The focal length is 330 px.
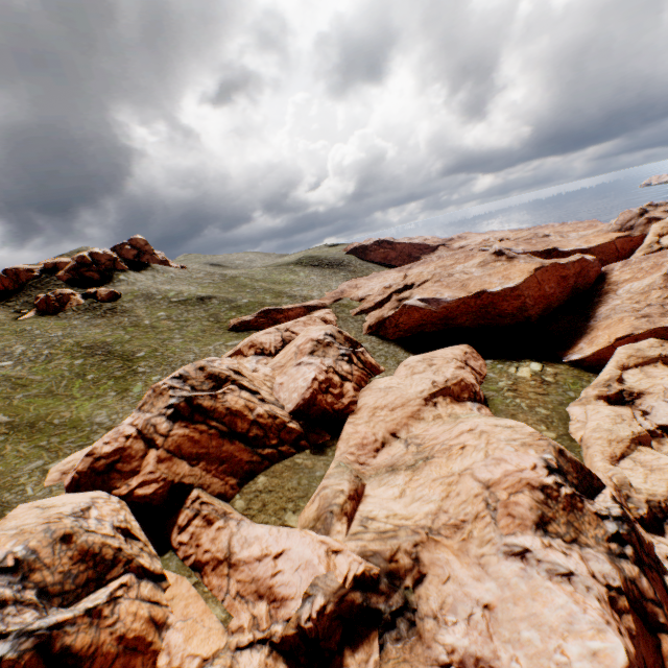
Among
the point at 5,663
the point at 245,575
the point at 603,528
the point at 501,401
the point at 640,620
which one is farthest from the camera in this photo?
the point at 501,401

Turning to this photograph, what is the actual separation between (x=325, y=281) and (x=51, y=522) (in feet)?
213

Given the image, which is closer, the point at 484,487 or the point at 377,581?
the point at 377,581

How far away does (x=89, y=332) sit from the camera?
50219 millimetres

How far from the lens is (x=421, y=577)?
17.9m

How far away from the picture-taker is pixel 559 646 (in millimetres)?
13508

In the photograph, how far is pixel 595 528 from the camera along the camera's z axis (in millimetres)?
17016

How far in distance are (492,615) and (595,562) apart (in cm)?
550

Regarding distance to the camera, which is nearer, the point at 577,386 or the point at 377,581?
the point at 377,581

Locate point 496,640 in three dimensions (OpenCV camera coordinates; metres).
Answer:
(7.31, 13.79, 15.04)

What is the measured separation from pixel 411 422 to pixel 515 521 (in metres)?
13.2

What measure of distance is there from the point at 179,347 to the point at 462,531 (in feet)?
135

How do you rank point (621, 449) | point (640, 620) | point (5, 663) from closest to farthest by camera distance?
point (5, 663) < point (640, 620) < point (621, 449)

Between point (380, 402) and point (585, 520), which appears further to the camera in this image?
point (380, 402)

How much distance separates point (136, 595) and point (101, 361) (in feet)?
112

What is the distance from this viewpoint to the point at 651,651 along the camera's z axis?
552 inches

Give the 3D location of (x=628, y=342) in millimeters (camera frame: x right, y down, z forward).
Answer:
(33519, 1009, 37969)

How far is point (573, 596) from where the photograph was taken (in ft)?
47.1

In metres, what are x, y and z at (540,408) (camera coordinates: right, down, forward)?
(21.08, 7.63, 34.16)

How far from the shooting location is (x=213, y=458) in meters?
25.8

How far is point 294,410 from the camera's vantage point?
31938 mm

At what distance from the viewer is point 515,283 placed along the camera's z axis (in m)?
47.4

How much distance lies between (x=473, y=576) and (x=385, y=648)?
17.9ft
